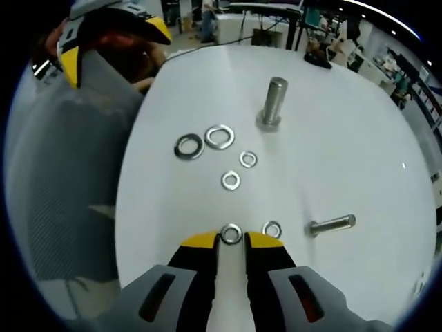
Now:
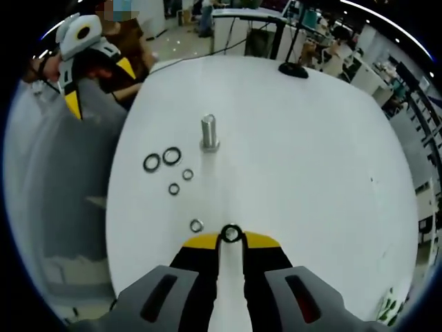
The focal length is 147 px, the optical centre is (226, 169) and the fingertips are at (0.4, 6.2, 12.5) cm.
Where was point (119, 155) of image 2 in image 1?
[132, 146]
